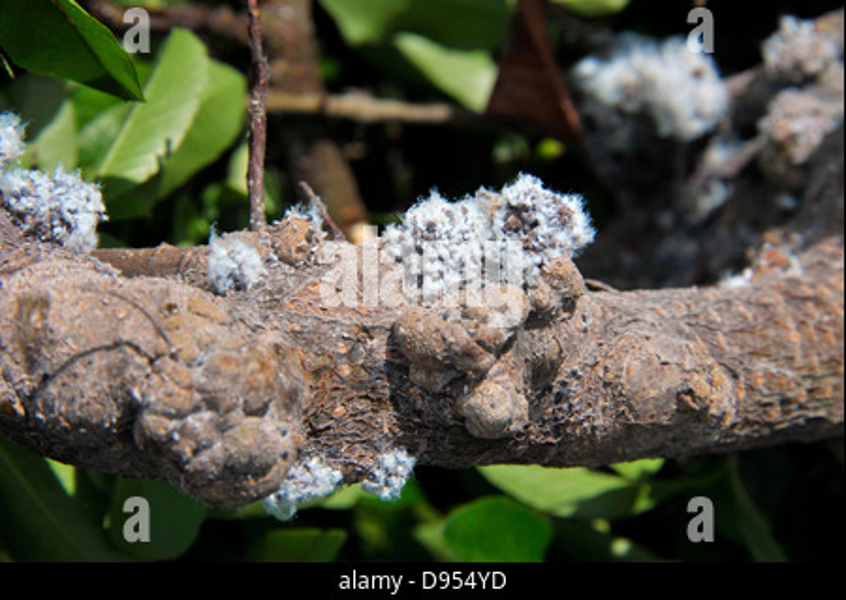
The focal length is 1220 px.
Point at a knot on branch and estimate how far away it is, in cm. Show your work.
Position in the image: (493, 348)
Endpoints: (425, 388), (583, 292)
Span in pixels = √((583 − 425)² + (388 − 292)²) = 185 px
Physical span ≈ 2.1 cm
Depth = focal length × physical span ÷ span in pixels = 1220 × 2.1 ÷ 185 = 13.8 cm
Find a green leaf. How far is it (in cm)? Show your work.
Position in the image: (156, 121)
Endpoints: (109, 215), (198, 40)
Span in pixels = √((198 − 109)² + (215 − 40)²) = 196 px
Physical span ≈ 3.1 cm
Depth = focal length × physical span ÷ span in pixels = 1220 × 3.1 ÷ 196 = 19.3 cm
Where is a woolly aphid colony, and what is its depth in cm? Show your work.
Position in the image: (651, 89)
Endpoints: (574, 81), (728, 94)
Span in pixels = √((728 − 574)² + (94 − 81)²) = 155 px
Physical span ≈ 2.8 cm
Depth = focal length × physical span ÷ span in pixels = 1220 × 2.8 ÷ 155 = 22.0 cm
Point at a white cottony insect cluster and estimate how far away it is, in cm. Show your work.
Position in the image: (487, 237)
Endpoints: (386, 254), (589, 219)
Span in pixels = √((589 − 386)² + (254 − 219)²) = 206 px
Physical span ≈ 2.4 cm
Depth = focal length × physical span ÷ span in pixels = 1220 × 2.4 ÷ 206 = 14.2 cm
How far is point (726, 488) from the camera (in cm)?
21.3
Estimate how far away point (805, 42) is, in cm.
21.4
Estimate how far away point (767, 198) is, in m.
0.220
